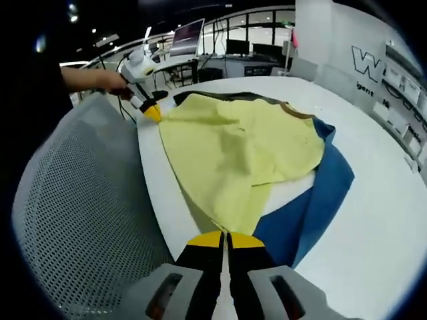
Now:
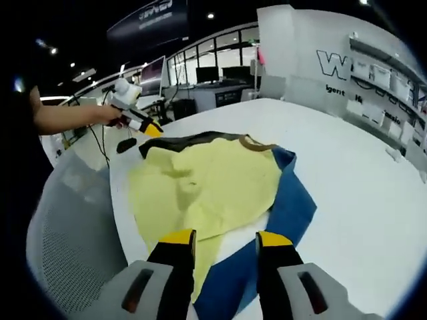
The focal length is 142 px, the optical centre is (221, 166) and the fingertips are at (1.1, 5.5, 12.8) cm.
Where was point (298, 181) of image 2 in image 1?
[338, 151]
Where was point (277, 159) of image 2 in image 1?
[317, 128]
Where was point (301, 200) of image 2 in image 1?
[342, 168]
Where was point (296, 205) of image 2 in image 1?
[338, 171]
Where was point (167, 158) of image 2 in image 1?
[211, 105]
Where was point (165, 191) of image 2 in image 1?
[206, 135]
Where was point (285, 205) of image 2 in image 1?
[329, 168]
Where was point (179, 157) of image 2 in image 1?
[223, 106]
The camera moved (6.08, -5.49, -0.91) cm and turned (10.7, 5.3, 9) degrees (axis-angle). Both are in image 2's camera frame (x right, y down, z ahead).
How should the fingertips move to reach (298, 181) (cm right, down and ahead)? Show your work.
Same point in image 1: (338, 151)
Lens distortion: too large to triangulate
Depth ≈ 25.5 cm
Right of the camera ≈ 15.6 cm
Down from the camera ≈ 2.9 cm
Offset = (right, down, depth) - fingertips = (15.6, 2.9, 25.5) - (1.1, 5.5, 12.8) = (14.5, -2.6, 12.7) cm
Between the fingers? no
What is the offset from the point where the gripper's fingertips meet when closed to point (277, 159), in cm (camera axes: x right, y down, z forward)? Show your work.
Same point in image 1: (317, 128)
Lens distortion: too large to triangulate
Depth ≈ 33.5 cm
Right of the camera ≈ 14.0 cm
Down from the camera ≈ -1.9 cm
Offset = (right, down, depth) - fingertips = (14.0, -1.9, 33.5) - (1.1, 5.5, 12.8) = (12.9, -7.4, 20.7) cm
Between the fingers? no
